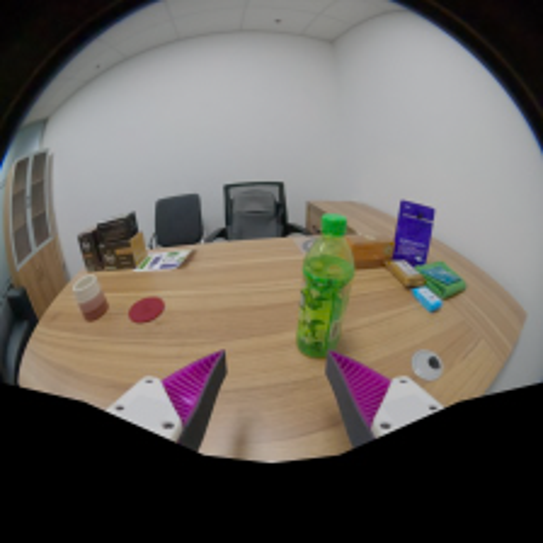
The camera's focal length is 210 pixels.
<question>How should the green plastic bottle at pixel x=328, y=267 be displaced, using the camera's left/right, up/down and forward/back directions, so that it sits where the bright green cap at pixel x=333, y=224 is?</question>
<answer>3mm to the right, then 42mm up, then 10mm back</answer>
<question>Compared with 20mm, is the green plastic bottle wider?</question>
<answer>Yep</answer>
